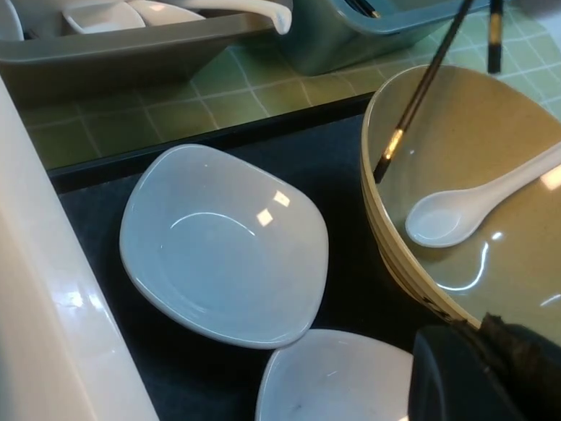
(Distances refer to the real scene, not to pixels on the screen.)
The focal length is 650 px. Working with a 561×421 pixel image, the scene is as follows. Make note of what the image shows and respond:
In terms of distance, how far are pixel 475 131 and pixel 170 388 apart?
0.30m

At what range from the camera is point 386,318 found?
17.52 inches

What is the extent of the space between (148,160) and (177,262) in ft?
0.24

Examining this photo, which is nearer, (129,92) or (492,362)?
(492,362)

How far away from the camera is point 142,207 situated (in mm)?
387

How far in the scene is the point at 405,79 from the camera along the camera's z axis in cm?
45.6

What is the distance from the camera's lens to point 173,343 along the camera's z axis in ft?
1.21

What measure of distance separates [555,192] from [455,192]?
68mm

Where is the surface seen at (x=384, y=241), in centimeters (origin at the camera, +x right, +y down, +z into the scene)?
(6.3, 1.9, 40.5)

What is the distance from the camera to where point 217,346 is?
381 mm

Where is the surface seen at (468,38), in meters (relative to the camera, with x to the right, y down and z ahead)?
(0.192, -0.177, 0.693)

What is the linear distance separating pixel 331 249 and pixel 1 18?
0.26 metres

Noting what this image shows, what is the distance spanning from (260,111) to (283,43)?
0.07 m

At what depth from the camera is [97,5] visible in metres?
0.41

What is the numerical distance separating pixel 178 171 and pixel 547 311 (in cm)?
26.3

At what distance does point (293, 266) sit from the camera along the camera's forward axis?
414 millimetres

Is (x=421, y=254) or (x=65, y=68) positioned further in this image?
(x=421, y=254)

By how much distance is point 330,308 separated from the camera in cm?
43.0

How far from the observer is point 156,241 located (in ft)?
1.30

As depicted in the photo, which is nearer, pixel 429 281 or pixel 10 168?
pixel 10 168

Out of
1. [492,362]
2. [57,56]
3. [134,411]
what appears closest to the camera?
[492,362]

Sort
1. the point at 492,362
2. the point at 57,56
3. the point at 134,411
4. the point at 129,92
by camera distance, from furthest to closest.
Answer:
the point at 129,92, the point at 57,56, the point at 134,411, the point at 492,362

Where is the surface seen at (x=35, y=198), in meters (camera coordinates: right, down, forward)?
(-0.089, -0.004, 0.231)
